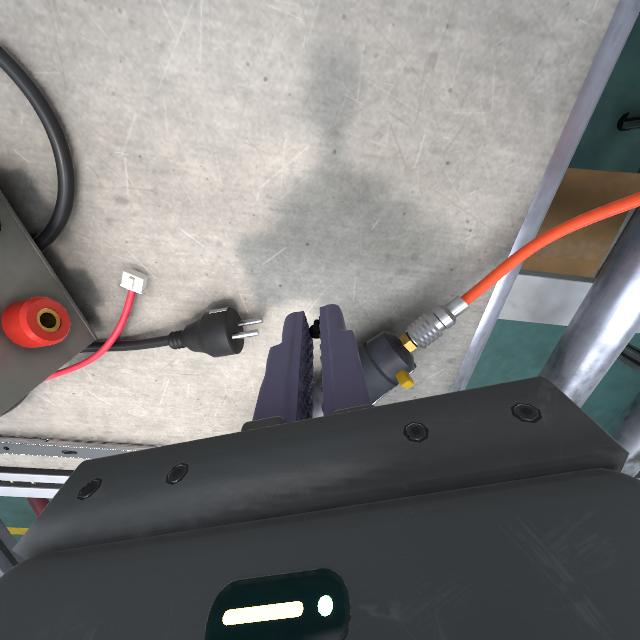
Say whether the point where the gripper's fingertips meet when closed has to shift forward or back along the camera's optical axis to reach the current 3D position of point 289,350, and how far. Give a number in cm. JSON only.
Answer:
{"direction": "back", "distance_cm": 3.7}

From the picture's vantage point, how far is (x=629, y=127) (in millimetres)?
838

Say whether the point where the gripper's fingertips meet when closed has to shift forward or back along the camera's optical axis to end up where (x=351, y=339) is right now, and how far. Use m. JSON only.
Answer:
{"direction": "back", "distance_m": 0.040}

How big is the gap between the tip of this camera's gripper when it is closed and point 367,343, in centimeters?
8.4

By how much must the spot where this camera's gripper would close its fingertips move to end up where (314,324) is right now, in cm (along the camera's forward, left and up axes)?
(-0.8, 0.1, 0.0)

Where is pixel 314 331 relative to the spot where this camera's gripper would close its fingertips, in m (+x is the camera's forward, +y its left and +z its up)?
(-0.009, 0.001, -0.003)

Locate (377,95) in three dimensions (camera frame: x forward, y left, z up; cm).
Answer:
(16.6, -3.3, 12.9)

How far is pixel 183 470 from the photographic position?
0.200 feet

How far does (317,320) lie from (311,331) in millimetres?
11

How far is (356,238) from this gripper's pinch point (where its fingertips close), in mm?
84

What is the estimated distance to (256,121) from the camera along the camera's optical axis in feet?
0.559

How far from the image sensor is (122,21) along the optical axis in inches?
5.86

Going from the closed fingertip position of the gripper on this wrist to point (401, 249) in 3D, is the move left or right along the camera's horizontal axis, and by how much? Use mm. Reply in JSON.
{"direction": "right", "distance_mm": 61}

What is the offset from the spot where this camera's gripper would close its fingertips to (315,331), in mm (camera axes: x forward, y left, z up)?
(-9, 0, -3)

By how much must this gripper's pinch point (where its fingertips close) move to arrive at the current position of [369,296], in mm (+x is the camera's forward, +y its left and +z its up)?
(72, -41, 21)

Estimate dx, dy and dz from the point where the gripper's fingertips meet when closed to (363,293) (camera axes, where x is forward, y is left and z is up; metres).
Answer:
(0.071, -0.036, 0.023)

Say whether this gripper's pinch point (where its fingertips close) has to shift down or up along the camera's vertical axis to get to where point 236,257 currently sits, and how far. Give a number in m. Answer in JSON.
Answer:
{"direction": "up", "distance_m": 0.048}

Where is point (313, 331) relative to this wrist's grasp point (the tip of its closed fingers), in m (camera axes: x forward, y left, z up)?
(-0.009, 0.001, -0.003)
